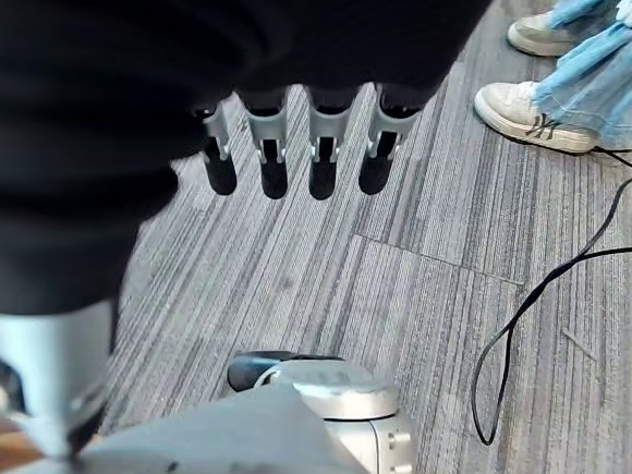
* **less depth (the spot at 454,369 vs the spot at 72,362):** The spot at 72,362
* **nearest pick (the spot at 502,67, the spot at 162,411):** The spot at 162,411
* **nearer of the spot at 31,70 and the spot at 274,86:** The spot at 31,70
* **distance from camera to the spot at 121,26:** 52 millimeters
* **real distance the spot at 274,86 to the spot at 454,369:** 602 millimeters
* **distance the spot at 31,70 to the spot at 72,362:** 59 millimeters
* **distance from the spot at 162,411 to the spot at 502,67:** 1107 millimeters
